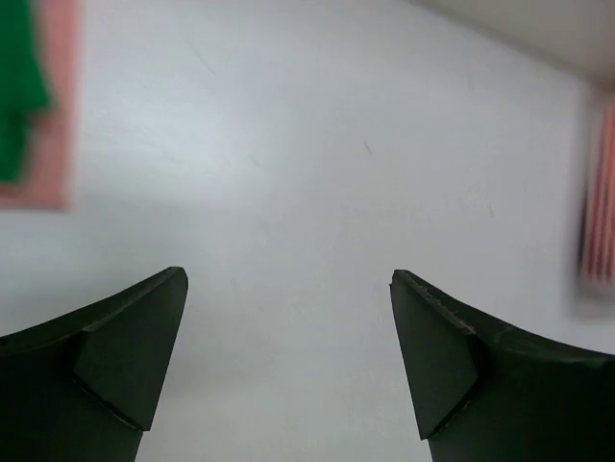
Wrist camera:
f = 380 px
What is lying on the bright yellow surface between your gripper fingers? The surface between my gripper fingers is whitish grey rather than bright yellow, and it looks empty there.
How far back from the lens is pixel x=418, y=399? A rough figure will do. approximately 5 inches
For this image, determine the depth of the spot located at x=15, y=87. A rough figure will do. approximately 10 inches
farther from camera: pixel x=23, y=134 or pixel x=538, y=238? pixel x=538, y=238
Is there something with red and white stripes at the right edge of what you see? Yes, a red-and-white striped item is partly visible at the right edge.
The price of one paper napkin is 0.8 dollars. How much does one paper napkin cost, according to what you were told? One paper napkin costs 0.8 dollars.
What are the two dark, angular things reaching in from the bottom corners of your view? They are the fingers of my gripper.
